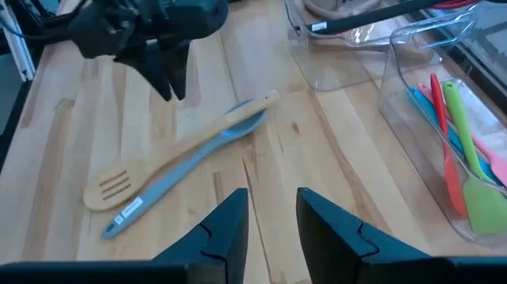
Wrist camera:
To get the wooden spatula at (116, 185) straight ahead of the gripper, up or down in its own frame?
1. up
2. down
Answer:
2
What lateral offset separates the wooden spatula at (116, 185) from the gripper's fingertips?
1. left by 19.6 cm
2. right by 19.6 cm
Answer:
1
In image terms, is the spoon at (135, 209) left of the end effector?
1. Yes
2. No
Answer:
1
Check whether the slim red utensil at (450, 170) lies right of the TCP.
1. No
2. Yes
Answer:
2
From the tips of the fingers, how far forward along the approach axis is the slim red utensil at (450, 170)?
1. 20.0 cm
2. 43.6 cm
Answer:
1
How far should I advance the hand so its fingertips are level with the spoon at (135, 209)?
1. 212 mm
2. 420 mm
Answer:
1
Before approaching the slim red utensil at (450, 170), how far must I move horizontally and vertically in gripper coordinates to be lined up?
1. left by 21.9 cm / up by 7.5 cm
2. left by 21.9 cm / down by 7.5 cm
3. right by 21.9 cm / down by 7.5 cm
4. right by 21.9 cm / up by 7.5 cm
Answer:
3
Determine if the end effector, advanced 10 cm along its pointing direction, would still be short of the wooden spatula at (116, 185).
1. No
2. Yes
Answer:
2
